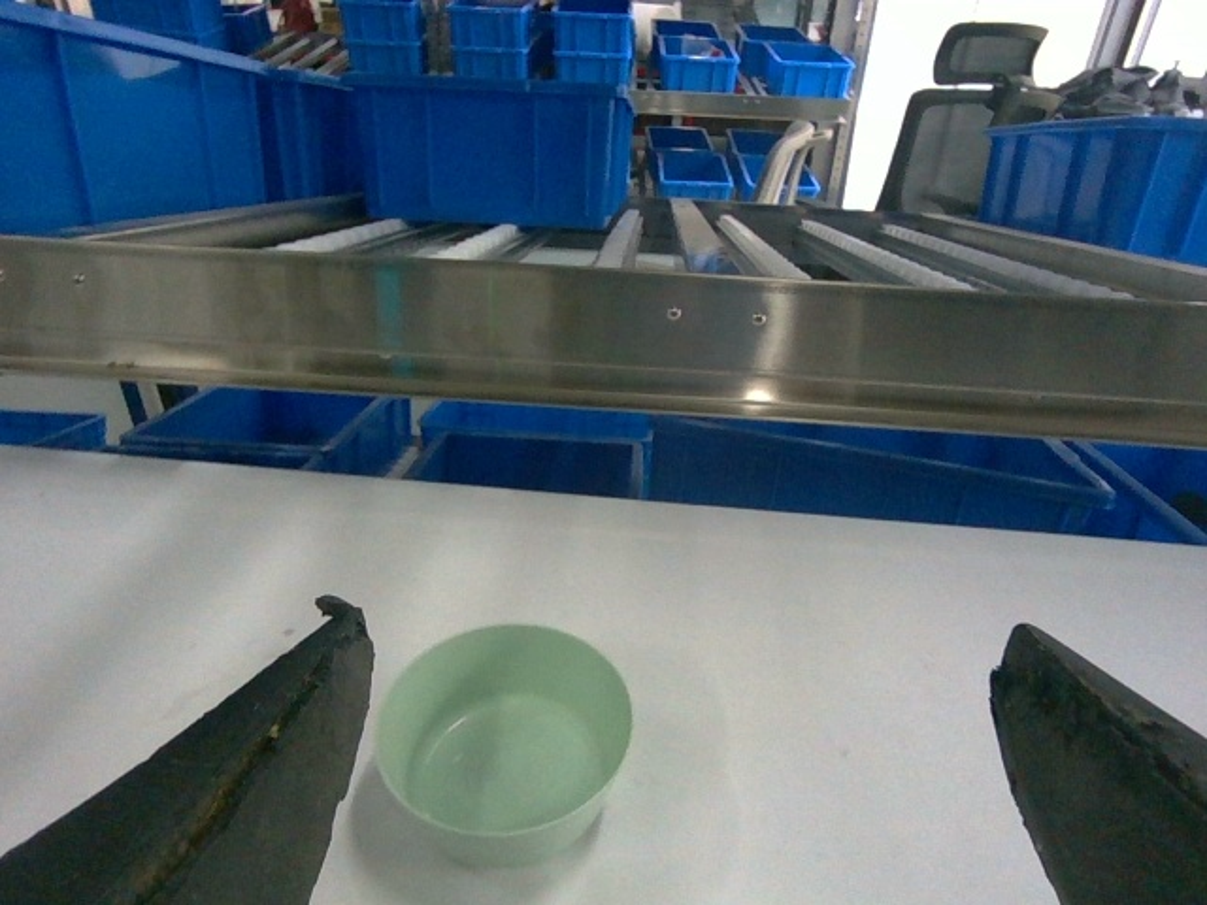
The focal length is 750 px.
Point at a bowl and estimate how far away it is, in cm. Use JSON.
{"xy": [504, 741], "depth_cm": 39.0}
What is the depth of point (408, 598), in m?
0.485
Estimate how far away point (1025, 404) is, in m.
0.547
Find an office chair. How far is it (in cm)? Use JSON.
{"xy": [953, 104], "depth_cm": 187.0}
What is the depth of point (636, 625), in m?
0.474
